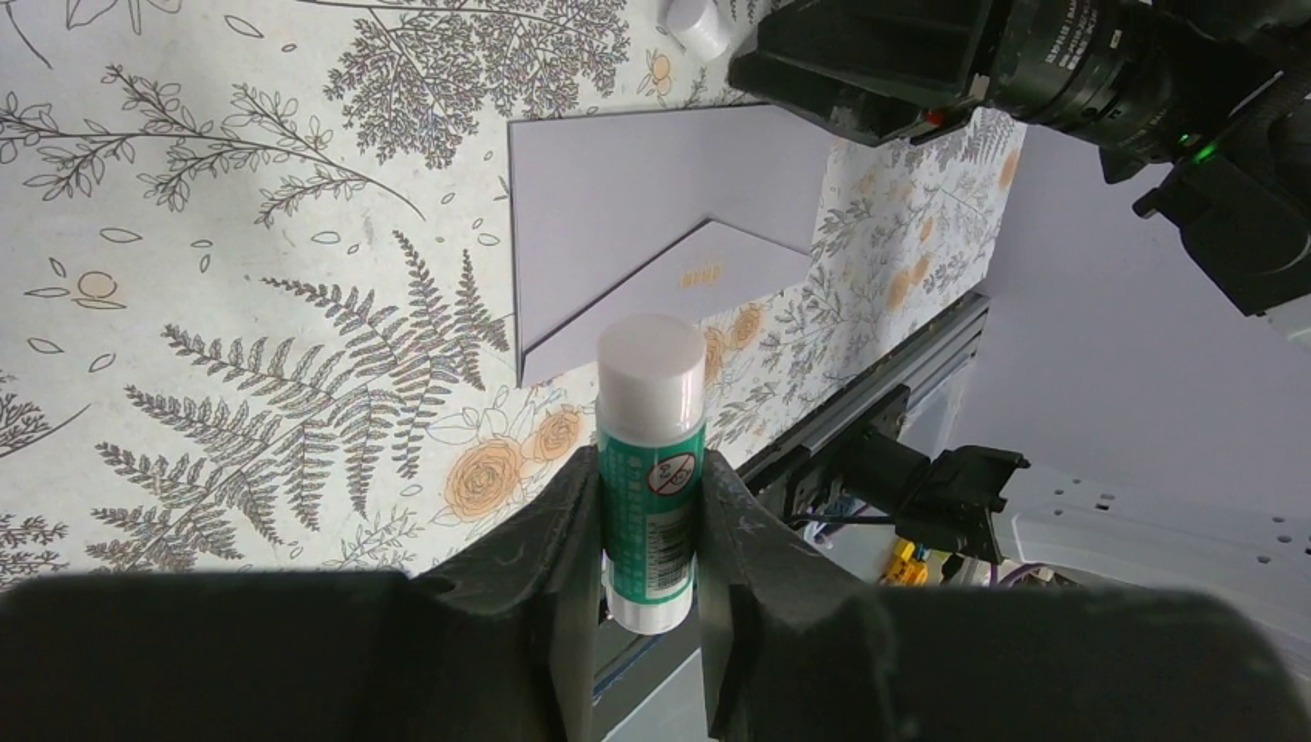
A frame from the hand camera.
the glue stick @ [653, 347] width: 0.018 metres
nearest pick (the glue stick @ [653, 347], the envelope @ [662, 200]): The glue stick
